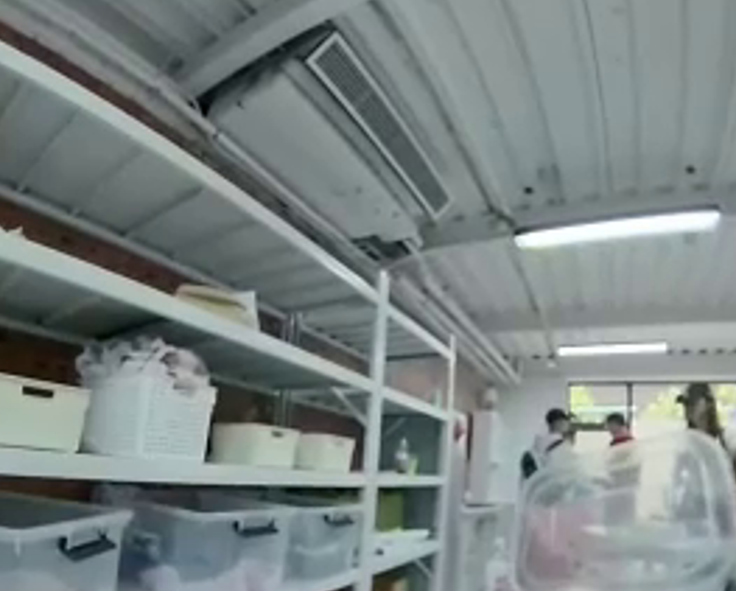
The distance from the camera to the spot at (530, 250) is 3.35 m.
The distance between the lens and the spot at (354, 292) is 1.95 m.
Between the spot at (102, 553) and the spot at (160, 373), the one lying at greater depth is the spot at (160, 373).
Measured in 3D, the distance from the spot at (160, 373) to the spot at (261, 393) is 1.10 m.
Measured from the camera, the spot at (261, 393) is 2.02 m away.
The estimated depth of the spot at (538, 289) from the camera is 3.90 m.
